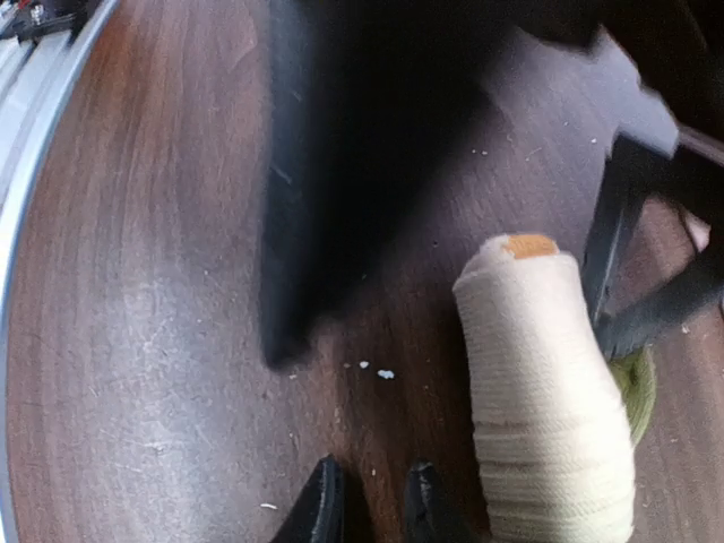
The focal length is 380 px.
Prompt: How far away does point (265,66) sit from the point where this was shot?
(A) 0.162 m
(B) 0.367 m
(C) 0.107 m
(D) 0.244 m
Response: A

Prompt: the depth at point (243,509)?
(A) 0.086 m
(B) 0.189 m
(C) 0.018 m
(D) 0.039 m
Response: A

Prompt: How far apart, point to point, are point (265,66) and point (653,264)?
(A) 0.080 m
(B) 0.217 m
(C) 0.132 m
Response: B

